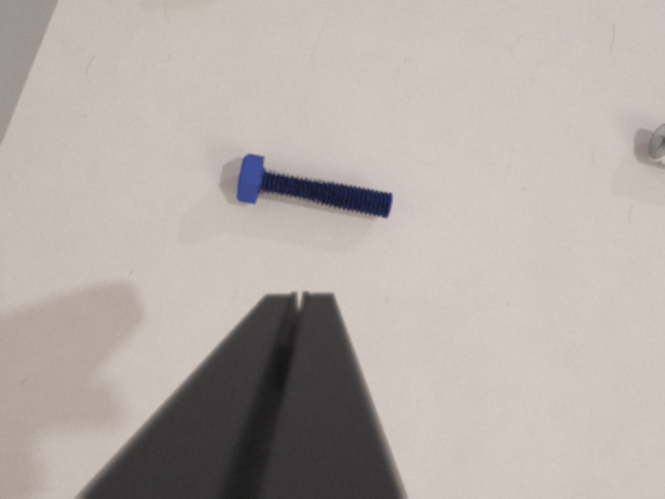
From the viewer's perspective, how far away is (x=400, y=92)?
25.3 centimetres

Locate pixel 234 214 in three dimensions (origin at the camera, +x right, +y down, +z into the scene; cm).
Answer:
(-4.2, -1.5, 23.1)

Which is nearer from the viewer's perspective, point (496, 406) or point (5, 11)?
point (496, 406)

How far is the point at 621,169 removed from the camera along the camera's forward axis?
0.261m

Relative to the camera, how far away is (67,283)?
0.710ft

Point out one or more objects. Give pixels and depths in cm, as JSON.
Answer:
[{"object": "bolt", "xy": [309, 189], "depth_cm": 22.4}]

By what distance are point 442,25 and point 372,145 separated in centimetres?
7.3

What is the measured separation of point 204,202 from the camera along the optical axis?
0.756ft

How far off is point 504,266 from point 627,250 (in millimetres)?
62

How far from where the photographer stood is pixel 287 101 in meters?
0.244

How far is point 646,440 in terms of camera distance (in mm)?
236

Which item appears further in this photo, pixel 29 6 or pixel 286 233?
pixel 29 6

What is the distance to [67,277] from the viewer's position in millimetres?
217

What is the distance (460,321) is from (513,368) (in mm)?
31

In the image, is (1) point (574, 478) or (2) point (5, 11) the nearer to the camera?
(1) point (574, 478)

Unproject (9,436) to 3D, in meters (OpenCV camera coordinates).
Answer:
(-0.122, 0.070, 0.203)

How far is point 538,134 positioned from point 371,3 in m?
0.102

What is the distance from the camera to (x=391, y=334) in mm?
230
